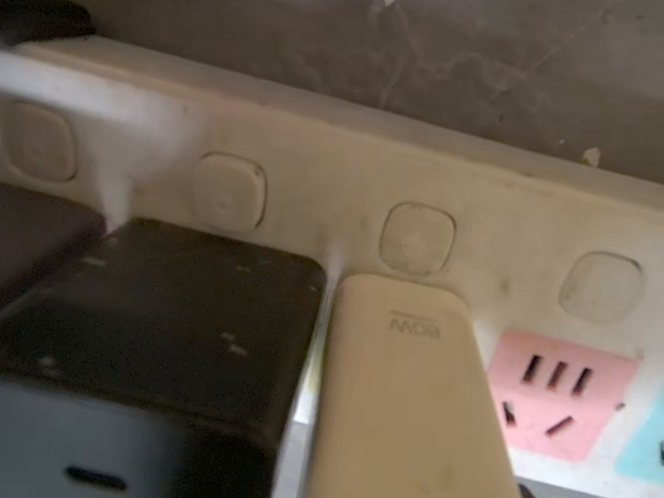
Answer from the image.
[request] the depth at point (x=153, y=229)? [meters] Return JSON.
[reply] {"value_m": 0.10}
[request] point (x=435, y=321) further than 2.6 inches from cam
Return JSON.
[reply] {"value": true}
